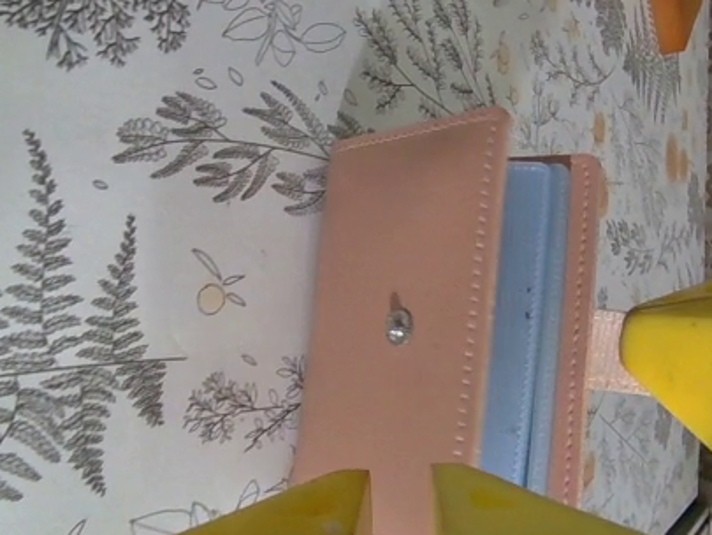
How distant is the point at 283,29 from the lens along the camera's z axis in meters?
0.193

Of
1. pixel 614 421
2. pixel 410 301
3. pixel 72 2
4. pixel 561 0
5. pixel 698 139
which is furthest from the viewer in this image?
pixel 698 139

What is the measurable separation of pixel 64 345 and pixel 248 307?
52mm

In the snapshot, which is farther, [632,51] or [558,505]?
[632,51]

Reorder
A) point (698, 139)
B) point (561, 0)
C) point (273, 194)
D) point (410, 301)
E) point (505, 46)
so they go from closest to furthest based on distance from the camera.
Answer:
point (410, 301) → point (273, 194) → point (505, 46) → point (561, 0) → point (698, 139)

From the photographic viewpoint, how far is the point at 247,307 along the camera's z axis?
0.609 feet

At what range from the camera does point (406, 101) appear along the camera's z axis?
0.793 feet

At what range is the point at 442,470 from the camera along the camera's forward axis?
0.290ft

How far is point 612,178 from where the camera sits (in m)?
0.425

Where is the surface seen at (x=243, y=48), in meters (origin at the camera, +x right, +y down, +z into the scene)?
(-0.030, -0.058, 0.181)

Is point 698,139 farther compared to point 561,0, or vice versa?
point 698,139

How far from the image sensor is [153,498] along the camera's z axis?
0.165 metres

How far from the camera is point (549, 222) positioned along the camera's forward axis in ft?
0.573

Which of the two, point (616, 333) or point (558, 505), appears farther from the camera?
point (616, 333)

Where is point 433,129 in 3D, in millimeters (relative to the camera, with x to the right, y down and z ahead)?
(19, -34, 167)

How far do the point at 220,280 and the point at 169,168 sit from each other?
0.104 ft

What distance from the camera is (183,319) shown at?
0.170 metres

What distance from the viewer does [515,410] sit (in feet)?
0.562

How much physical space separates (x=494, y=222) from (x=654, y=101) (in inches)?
16.20

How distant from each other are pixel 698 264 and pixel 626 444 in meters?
0.246

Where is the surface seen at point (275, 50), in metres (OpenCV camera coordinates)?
(-0.022, -0.061, 0.191)

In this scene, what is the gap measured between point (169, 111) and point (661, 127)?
454 millimetres

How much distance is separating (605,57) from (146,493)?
0.364 metres
